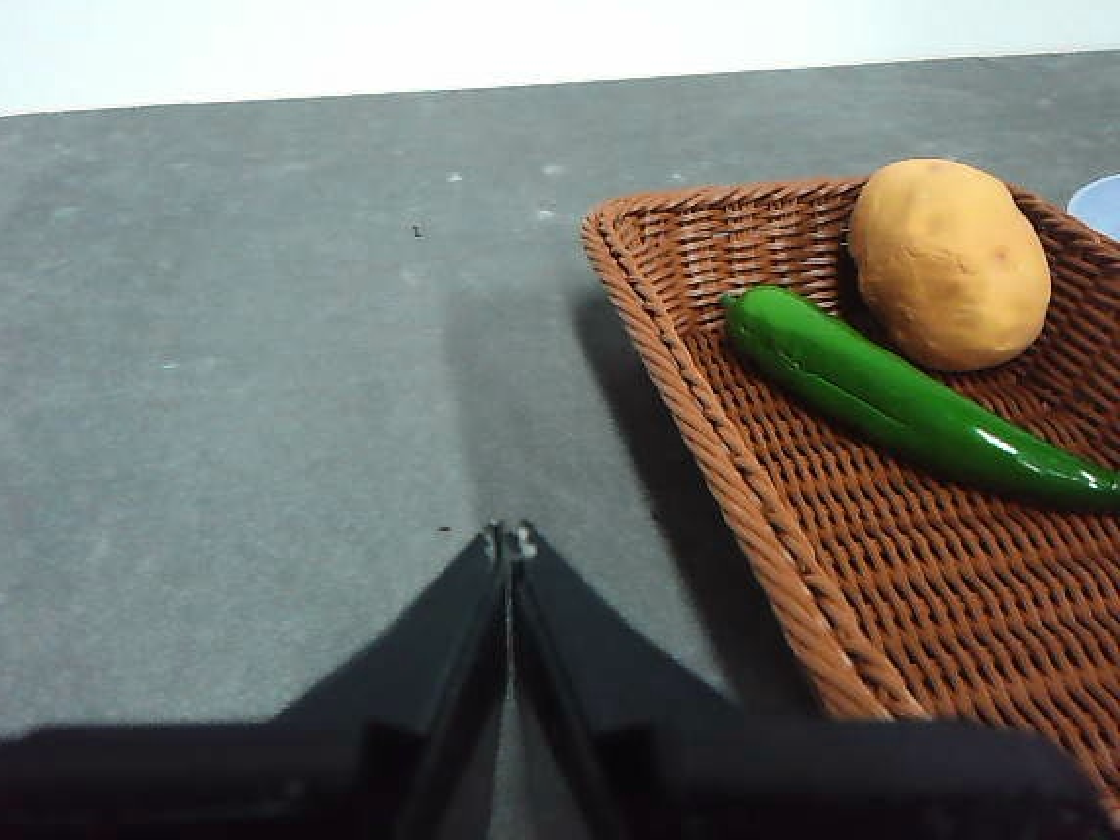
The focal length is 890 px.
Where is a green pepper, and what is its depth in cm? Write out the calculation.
Location: (887, 392)
Edges: (892, 453), (934, 378)
Size in the image = √((934 − 892)² + (453 − 378)²) = 86 px
True size ≈ 2.9 cm
Depth = focal length × true size ÷ size in the image = 890 × 2.9 ÷ 86 = 30.0 cm
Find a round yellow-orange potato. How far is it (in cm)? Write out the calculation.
Location: (948, 261)
Edges: (897, 162), (999, 366)
Size in the image = √((999 − 897)² + (366 − 162)²) = 228 px
True size ≈ 9.1 cm
Depth = focal length × true size ÷ size in the image = 890 × 9.1 ÷ 228 = 35.5 cm
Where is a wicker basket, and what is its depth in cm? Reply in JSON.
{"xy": [746, 488], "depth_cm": 22.3}
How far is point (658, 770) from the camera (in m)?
0.054
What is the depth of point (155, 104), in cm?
72.1
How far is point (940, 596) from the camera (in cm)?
26.1
